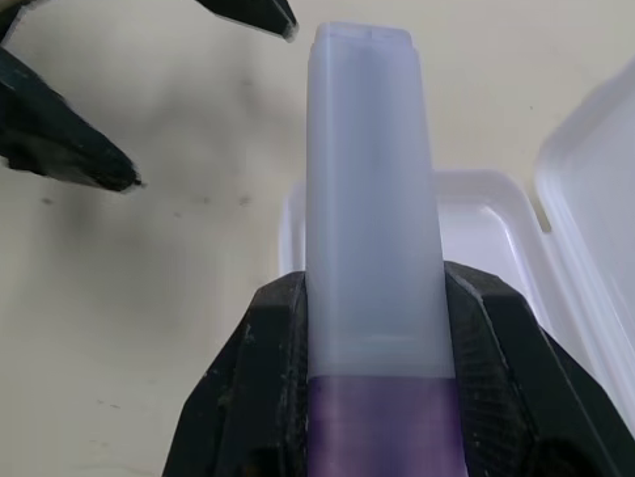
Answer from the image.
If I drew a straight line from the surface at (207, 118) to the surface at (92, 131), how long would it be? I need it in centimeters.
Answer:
Just about 13.3 centimeters.
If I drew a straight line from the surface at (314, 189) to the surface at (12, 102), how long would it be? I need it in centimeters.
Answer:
Just about 6.6 centimeters.
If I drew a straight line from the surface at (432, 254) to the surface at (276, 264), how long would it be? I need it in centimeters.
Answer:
Just about 11.7 centimeters.
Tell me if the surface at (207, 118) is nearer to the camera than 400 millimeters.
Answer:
yes
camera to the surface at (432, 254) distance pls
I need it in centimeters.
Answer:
That's 9.2 centimeters.
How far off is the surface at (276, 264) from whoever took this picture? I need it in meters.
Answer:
I'd estimate 0.203 meters.
